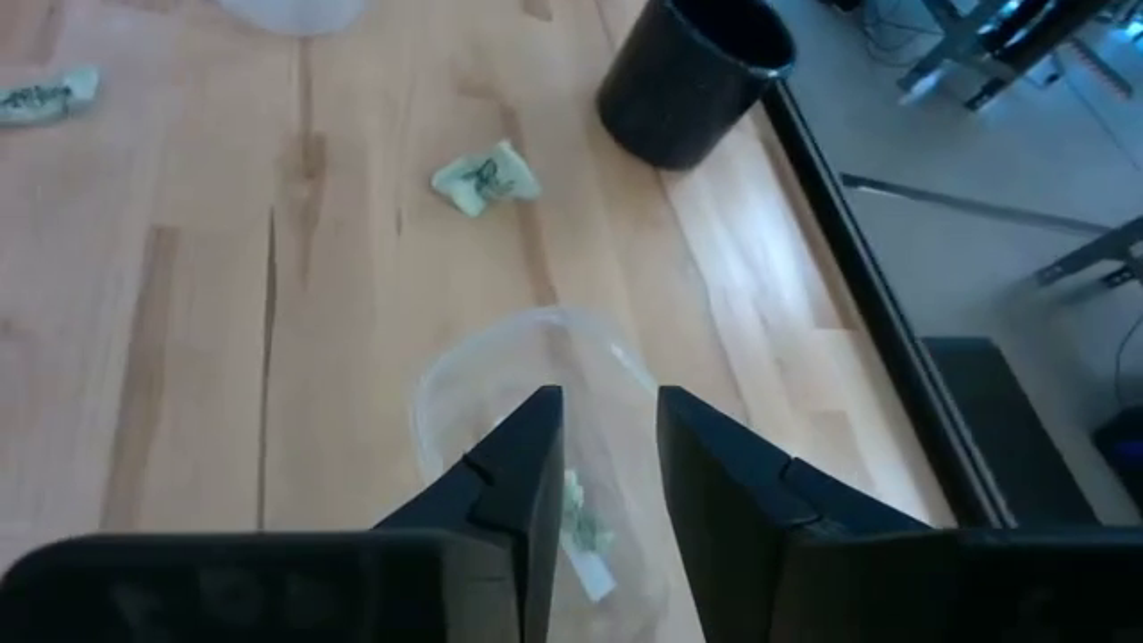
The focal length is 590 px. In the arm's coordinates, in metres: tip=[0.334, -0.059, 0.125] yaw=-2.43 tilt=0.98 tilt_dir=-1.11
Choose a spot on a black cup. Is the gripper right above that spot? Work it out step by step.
Black cup: at (693, 75)
Spot straight below the gripper: (467, 557)
Offset right in the picture ≈ 0.090 m
Offset up in the picture ≈ 0.248 m
Picture right, in the arm's axes = (cos(yaw), sin(yaw)) = (cos(-2.43), sin(-2.43)) = (-0.757, -0.653)
Picture up, in the arm's axes = (-sin(yaw), cos(yaw)) = (0.653, -0.757)
Move = offset right × picture right + offset up × picture up = 0.090 × (-0.757, -0.653) + 0.248 × (0.653, -0.757) = (0.094, -0.247) m
New position = tip + move = (0.334, -0.059) + (0.094, -0.247) = (0.428, -0.306) m
Distance to move = √(0.094² + (-0.247)²) = 0.264 m
Lined up (within 0.02 m)? 0.264 ≥ 0.02, so no
